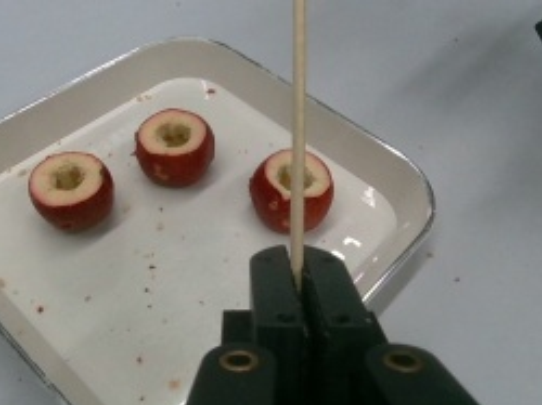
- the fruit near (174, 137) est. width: 2.9 cm
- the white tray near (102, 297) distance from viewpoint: 16.2 cm
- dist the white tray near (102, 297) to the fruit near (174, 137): 7.1 cm
